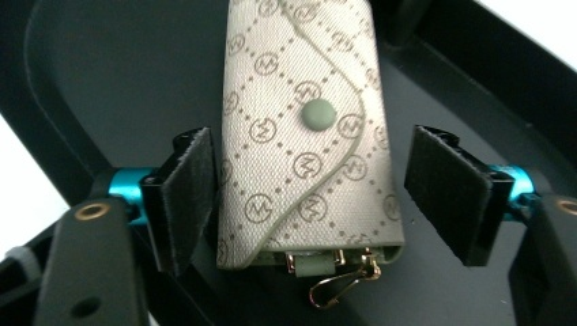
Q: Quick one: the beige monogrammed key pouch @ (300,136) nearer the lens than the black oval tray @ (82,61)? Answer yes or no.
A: yes
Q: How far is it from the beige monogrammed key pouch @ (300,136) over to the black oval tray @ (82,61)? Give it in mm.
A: Looks like 113 millimeters.
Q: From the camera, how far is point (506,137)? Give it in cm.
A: Roughly 12.7 centimeters from the viewpoint.
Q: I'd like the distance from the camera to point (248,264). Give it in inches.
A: Approximately 3.3 inches.
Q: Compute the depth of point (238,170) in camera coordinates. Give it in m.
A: About 0.091 meters from the camera.
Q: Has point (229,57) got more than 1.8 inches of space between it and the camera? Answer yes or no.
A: yes
